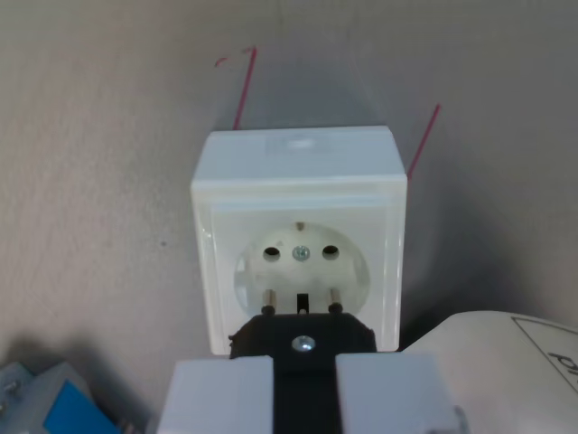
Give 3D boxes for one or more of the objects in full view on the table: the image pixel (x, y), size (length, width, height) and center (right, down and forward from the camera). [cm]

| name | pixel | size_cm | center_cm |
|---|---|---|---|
| white power socket | [313, 212] | [5.8, 5.8, 5.1] | [0.4, 0.5, 18.0] |

